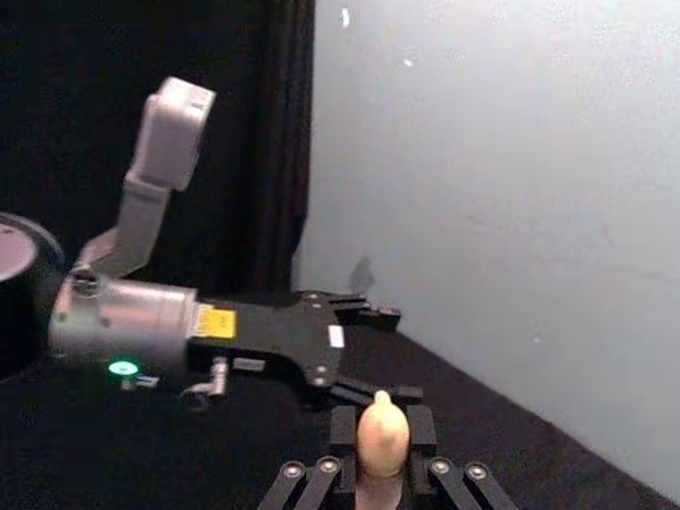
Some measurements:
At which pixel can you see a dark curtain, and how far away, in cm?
x=281, y=98, 91.3 cm
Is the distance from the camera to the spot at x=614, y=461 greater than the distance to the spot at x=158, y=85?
no
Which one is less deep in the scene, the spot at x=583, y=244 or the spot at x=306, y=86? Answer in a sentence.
The spot at x=583, y=244 is in front.
